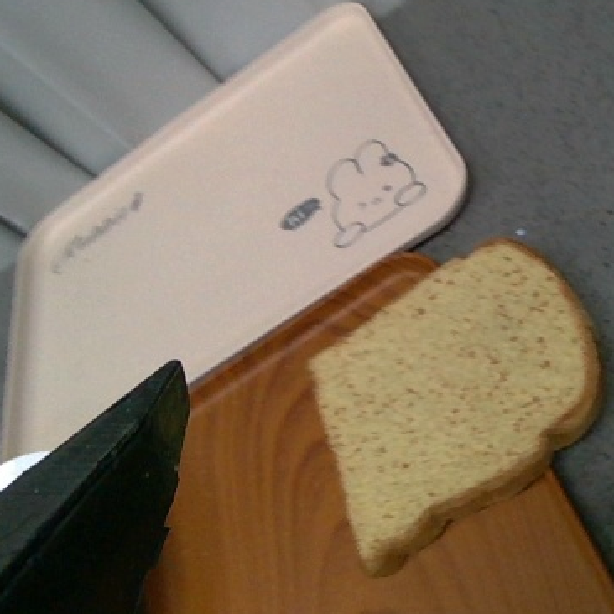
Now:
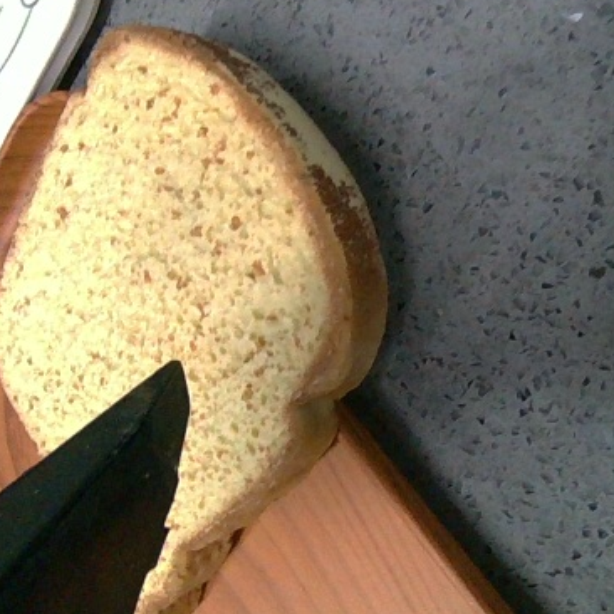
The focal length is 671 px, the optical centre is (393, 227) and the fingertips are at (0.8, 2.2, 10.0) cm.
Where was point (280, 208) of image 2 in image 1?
[569, 339]
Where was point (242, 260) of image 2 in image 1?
[538, 358]
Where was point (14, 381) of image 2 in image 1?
[328, 396]
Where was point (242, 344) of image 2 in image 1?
[523, 398]
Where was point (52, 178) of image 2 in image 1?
[421, 293]
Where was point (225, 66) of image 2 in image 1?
[557, 270]
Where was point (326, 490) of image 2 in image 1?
[515, 515]
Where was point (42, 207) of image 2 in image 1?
[405, 305]
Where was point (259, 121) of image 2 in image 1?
[570, 298]
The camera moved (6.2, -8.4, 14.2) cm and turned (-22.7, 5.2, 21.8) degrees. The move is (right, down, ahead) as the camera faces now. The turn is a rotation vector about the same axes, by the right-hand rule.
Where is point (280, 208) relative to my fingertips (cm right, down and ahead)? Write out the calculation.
In image 1: (569, 339)
Lens distortion: small
With the camera's turn undone = (569, 339) rotated by (22.7, -5.2, -21.8) degrees = (488, 12)
Shift in x = 488 - 280 = 208 px
Pixels from centre = 488 - 393 = 95 px
Depth = (focal length × move right - pixels from centre × move ahead) / shift = (671 × 6.2 - 95 × 14.2) / 208 = (4160.2 - 1349) / 208 = 2811.2 / 208 = 13.5 cm
Right of the camera = (x - centre x) × depth / focal length = (280 - 393) × 13.5 / 671 = -2.3 cm
Down from the camera = (y - centre y) × depth / focal length = (208 - 227) × 13.5 / 671 = -0.4 cm
Offset = (right, down, depth) - fingertips = (-2.3, -0.4, 13.5) - (0.8, 2.2, 10.0) = (-3.1, -2.6, 3.5) cm
Between the fingers? no
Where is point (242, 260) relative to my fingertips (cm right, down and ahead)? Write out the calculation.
In image 1: (538, 358)
Lens distortion: small
With the camera's turn undone = (538, 358) rotated by (22.7, -5.2, -21.8) degrees = (465, 43)
Shift in x = 465 - 242 = 223 px
Pixels from centre = 465 - 393 = 72 px
Depth = (focal length × move right - pixels from centre × move ahead) / shift = (671 × 6.2 - 72 × 14.2) / 223 = (4160.2 - 1022.4) / 223 = 3137.8 / 223 = 14.1 cm
Right of the camera = (x - centre x) × depth / focal length = (242 - 393) × 14.1 / 671 = -3.2 cm
Down from the camera = (y - centre y) × depth / focal length = (260 - 227) × 14.1 / 671 = 0.7 cm
Offset = (right, down, depth) - fingertips = (-3.2, 0.7, 14.1) - (0.8, 2.2, 10.0) = (-4.0, -1.5, 4.1) cm
Between the fingers? no
